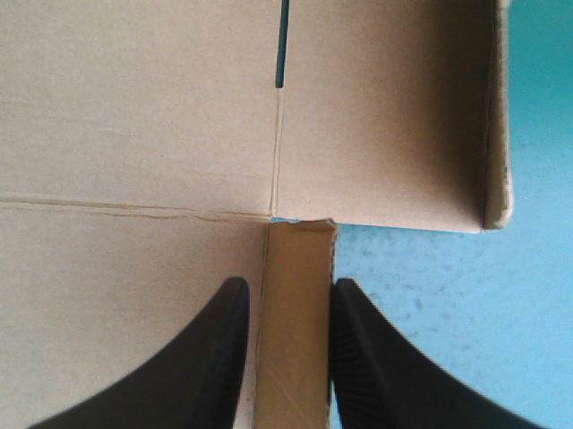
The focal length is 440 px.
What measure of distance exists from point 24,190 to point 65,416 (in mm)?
142

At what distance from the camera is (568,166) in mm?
240

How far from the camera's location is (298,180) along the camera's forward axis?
0.20m

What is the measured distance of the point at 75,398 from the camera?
0.18m

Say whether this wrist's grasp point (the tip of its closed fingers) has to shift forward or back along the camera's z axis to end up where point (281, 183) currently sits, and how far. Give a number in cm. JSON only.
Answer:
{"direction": "forward", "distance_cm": 8.0}

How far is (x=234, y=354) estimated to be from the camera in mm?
95

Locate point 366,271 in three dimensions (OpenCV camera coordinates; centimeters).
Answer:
(3.9, 3.7, 21.1)

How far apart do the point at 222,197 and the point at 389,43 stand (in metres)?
0.11

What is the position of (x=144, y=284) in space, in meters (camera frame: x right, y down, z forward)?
(-0.059, 0.038, 0.186)

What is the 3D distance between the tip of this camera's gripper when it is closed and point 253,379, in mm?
90

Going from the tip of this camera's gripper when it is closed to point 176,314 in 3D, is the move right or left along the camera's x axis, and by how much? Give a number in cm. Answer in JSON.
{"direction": "left", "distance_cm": 4.7}

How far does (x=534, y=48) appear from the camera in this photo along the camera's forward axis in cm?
23.9

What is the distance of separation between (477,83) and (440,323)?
4.86 inches

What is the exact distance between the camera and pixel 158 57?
7.59 inches

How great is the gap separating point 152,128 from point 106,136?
19mm

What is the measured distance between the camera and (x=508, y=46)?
236 mm

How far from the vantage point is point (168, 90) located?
0.19m

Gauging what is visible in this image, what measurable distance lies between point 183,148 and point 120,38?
0.174ft

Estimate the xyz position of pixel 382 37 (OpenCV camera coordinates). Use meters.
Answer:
(0.048, -0.077, 0.219)

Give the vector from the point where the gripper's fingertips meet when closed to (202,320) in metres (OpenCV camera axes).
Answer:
(-0.019, -0.005, -0.029)

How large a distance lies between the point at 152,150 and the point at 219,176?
3.0 centimetres

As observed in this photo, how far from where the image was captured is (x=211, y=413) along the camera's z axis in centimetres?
6.9
